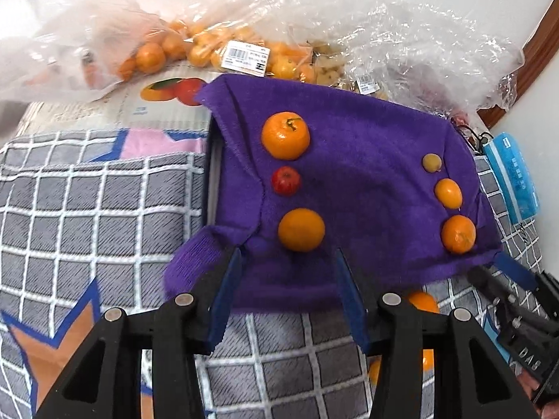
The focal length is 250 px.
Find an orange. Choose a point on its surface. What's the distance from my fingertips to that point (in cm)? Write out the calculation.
Where the fingertips would meet: pixel (286, 254), depth ≈ 13.1 cm
Orange: pixel (301, 230), depth ≈ 17.1 cm
Ahead = object depth − fingertip depth = 17.1 − 13.1 = 4.0 cm
Right of the fingertips ≈ 1.0 cm
Down from the fingertips ≈ -0.6 cm
Straight-line distance = √(ahead² + right² + down²) = √(4.0² + 1.0² + (-0.6)²) = 4.2 cm
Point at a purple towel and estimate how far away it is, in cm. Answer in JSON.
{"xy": [372, 159], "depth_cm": 26.1}
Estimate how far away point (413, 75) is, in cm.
27.2
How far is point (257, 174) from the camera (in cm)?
20.8
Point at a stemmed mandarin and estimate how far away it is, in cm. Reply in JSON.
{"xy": [286, 134], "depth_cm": 20.3}
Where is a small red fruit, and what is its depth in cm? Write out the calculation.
Location: (286, 180)
Opposite edges: (274, 192), (296, 170)
Apparent span = √((296 − 274)² + (192 − 170)²) = 31 px
Physical span ≈ 2.5 cm
Distance = focal length × physical span / apparent span = 250 × 2.5 / 31 = 20.2 cm
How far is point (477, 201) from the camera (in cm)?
24.9
